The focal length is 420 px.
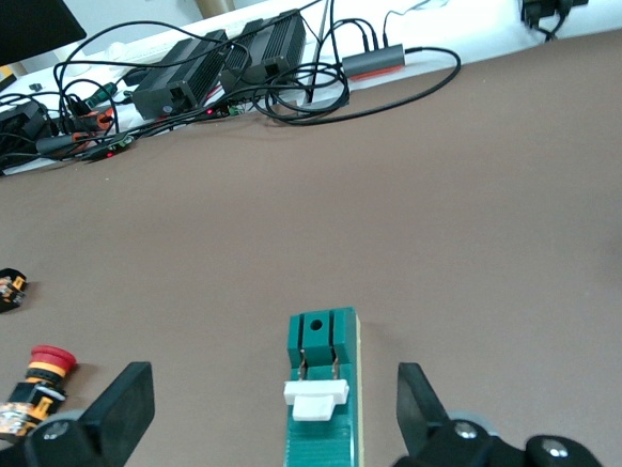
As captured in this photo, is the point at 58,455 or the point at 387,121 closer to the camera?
the point at 58,455

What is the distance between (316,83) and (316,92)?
0.028 metres

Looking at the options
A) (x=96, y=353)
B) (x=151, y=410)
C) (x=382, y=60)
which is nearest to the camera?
(x=151, y=410)

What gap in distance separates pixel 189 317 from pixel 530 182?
343 millimetres

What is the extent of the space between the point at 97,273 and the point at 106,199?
161 millimetres

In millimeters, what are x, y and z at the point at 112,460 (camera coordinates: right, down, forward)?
(-58, 66, 119)

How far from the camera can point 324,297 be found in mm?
359

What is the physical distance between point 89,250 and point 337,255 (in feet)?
1.075

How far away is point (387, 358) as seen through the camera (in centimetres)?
30.3

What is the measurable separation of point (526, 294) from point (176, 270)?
0.331 m

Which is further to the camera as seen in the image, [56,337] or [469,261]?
[56,337]

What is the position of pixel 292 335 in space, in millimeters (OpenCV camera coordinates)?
(-13, 70, 286)

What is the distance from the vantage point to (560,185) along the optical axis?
14.62 inches

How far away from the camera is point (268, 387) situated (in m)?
0.314

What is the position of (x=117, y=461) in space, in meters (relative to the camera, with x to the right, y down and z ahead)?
(-0.058, 0.068, 0.123)

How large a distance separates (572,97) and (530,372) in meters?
0.339

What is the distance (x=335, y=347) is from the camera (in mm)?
271

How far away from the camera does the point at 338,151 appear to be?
0.514 meters

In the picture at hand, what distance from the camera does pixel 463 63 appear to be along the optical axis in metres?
0.585

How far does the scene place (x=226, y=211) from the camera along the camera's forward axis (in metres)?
0.491

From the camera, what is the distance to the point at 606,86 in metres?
0.452

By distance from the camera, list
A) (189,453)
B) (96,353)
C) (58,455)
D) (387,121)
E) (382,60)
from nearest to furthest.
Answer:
(58,455), (189,453), (96,353), (387,121), (382,60)

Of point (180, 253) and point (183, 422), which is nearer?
point (183, 422)
